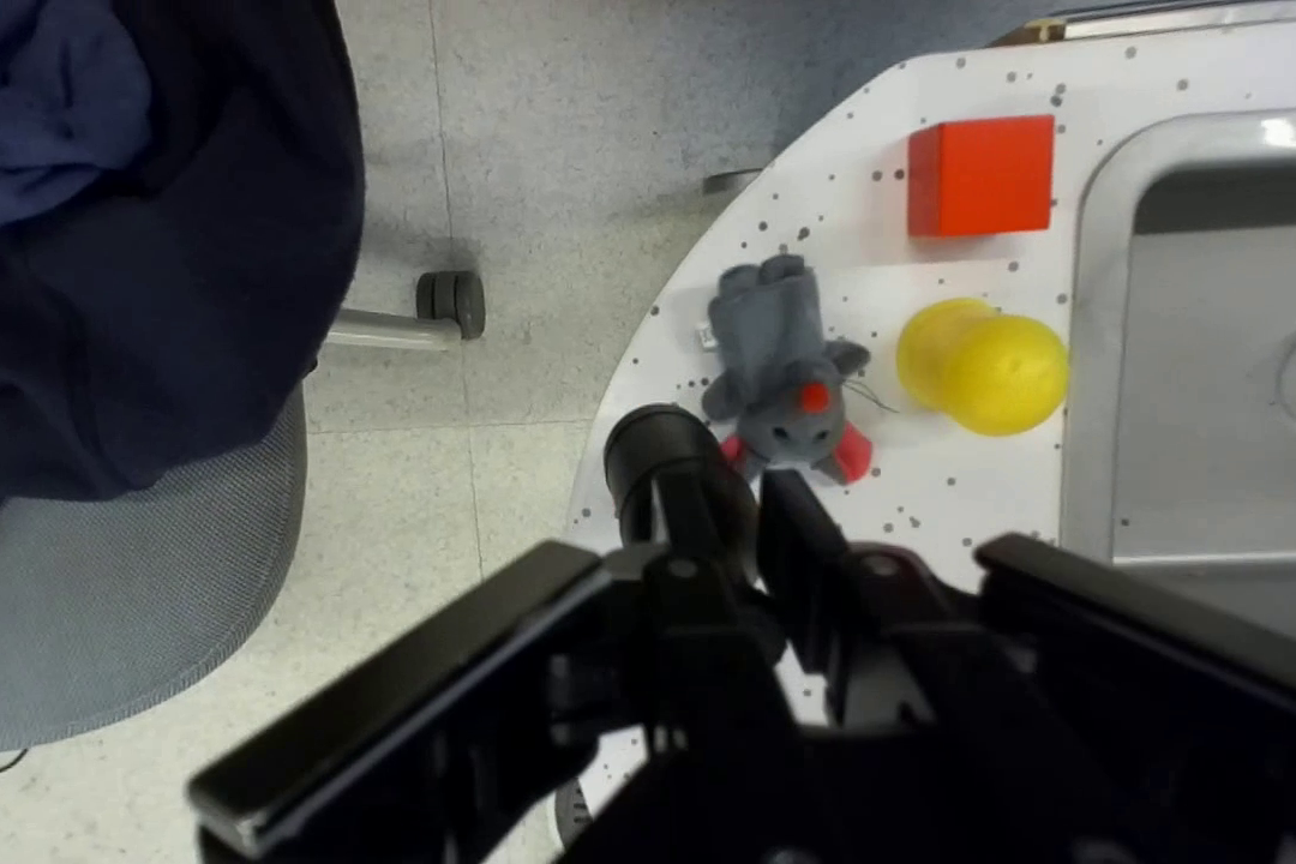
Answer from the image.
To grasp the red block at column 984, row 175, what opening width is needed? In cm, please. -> 3.6 cm
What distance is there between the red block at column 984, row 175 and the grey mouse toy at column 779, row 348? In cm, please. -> 6.8 cm
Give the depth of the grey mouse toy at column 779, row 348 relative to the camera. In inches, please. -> 9.7 in
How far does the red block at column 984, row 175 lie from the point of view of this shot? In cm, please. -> 22.7 cm
